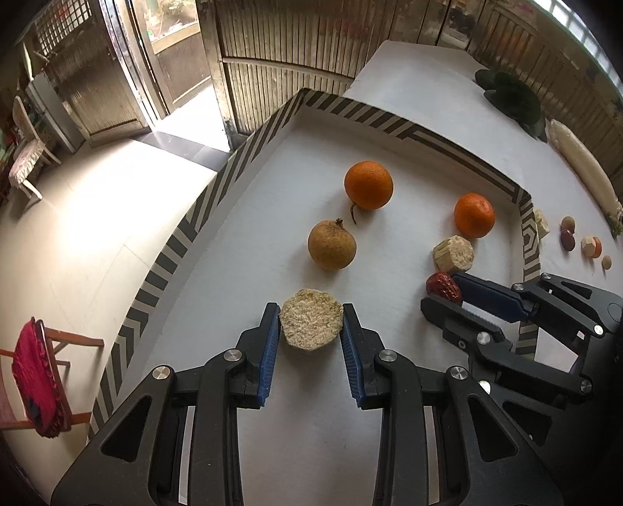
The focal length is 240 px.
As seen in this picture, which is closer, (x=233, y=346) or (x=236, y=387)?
(x=236, y=387)

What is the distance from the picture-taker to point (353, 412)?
112mm

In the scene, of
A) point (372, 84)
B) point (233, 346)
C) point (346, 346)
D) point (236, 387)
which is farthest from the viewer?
point (372, 84)

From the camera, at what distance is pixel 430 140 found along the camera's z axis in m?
0.157

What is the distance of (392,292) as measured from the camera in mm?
139

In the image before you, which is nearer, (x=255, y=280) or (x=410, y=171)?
(x=255, y=280)

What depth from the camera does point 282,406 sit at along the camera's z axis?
0.112 m

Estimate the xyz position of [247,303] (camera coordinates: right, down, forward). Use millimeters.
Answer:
(-35, 28, 133)

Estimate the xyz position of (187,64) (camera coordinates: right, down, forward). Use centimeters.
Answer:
(-90.1, -142.3, 119.7)

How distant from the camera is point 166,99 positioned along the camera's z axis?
1.244m

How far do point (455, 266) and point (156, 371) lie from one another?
0.539 ft

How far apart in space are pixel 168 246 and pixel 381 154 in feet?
0.550

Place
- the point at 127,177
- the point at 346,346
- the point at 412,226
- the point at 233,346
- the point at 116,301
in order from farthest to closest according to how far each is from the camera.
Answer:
the point at 127,177 → the point at 116,301 → the point at 412,226 → the point at 233,346 → the point at 346,346

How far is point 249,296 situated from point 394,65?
390 mm

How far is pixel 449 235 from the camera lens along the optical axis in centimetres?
15.5

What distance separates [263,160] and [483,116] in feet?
1.056

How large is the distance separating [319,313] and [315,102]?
167 mm

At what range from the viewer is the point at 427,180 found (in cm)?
17.2

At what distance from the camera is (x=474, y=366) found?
0.251ft

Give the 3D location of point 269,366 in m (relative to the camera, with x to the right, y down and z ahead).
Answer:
(-0.015, 0.043, 0.083)

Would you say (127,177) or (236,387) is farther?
(127,177)

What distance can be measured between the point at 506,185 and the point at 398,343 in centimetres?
16.2

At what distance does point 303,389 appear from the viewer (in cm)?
11.6
